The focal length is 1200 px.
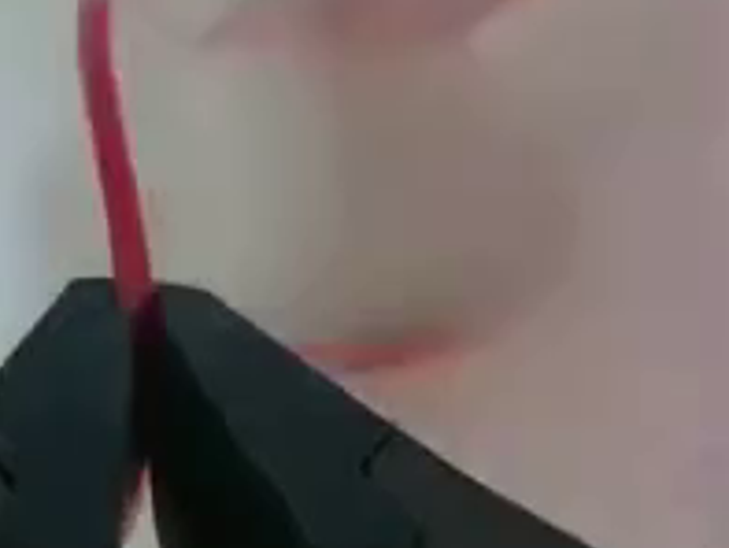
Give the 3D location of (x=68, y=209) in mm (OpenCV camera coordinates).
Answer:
(-39, -8, 155)

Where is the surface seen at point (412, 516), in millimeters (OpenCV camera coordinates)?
(2, 13, 69)

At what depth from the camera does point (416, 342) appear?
0.17 m

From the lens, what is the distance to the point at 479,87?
166 millimetres

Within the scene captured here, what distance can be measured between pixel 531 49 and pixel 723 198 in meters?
0.03

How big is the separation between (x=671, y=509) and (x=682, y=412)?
12 mm

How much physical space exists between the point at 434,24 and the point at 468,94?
0.034 feet

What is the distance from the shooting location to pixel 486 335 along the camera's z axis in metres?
0.17

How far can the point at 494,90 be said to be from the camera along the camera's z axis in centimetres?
16.6

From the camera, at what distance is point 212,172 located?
15.9cm

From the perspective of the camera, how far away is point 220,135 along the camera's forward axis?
0.522ft

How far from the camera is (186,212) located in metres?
0.16

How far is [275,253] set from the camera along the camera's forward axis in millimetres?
161

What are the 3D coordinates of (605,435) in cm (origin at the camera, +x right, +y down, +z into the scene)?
(2.9, 2.0, 17.0)

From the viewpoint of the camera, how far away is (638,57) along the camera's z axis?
17.0 centimetres
